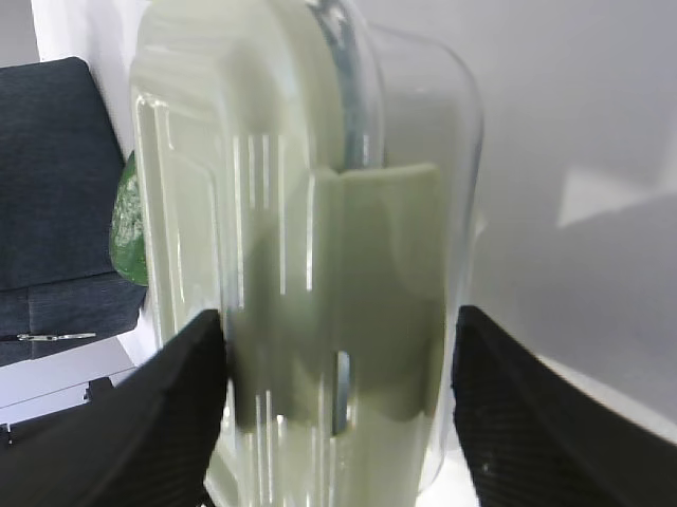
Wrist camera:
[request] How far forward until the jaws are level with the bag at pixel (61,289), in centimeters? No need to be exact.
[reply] 23
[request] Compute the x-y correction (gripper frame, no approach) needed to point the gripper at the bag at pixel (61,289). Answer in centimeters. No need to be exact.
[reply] left 19; down 12
